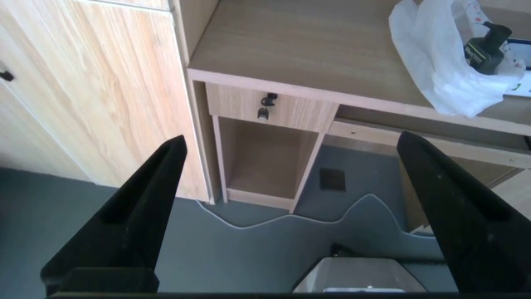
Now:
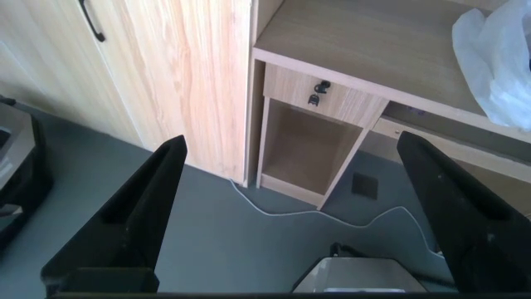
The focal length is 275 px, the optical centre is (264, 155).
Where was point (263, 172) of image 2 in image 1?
[228, 187]
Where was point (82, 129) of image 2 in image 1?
[17, 173]
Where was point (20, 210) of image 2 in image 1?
out of view
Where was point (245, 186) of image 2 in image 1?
[212, 203]
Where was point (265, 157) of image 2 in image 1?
[227, 172]
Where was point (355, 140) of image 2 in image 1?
[314, 143]
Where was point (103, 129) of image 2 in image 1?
[42, 171]
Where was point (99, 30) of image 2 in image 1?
[4, 68]
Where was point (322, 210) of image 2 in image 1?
[295, 213]
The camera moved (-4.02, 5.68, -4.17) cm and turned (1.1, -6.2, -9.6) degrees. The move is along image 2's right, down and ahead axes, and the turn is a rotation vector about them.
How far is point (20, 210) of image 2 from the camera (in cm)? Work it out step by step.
In image 1: out of view, so can't triangulate
Depth ≈ 98.7 cm
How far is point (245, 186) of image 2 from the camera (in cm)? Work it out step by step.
In image 1: (212, 203)
Lens distortion: small
Without the rotation = (212, 203) rotated by (-1.1, 6.2, 9.6) degrees = (234, 201)
Shift in y = 201 - 186 = 15 px
Pixels from centre = 201 - 155 = 46 px
Depth = (focal length * move down - pixels from centre * move ahead) / shift = (275 * 5.68 - 46 * (-4.17)) / 15 = (1562 - (-191.82)) / 15 = 1753.82 / 15 = 116.9 cm
